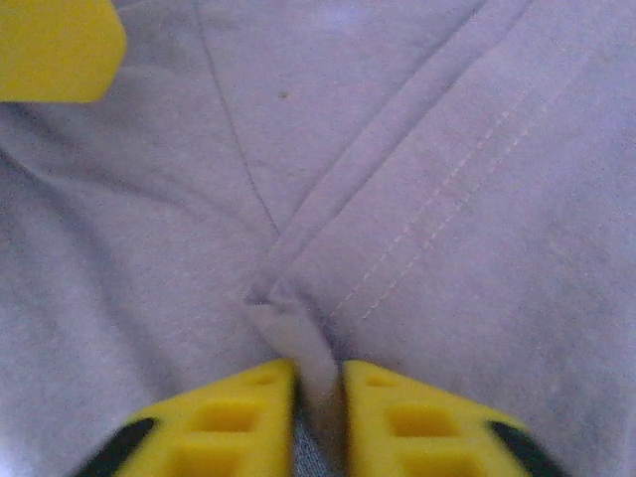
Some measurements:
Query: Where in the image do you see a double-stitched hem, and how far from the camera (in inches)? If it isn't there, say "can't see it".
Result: (429, 221), 4.1 in
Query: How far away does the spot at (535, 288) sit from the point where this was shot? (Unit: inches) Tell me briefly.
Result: In this image, the depth of the spot at (535, 288) is roughly 4.0 in.
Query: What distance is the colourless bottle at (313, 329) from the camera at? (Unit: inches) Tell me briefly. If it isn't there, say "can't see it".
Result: can't see it
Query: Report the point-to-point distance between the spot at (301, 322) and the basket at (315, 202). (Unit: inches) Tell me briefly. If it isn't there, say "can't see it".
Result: can't see it
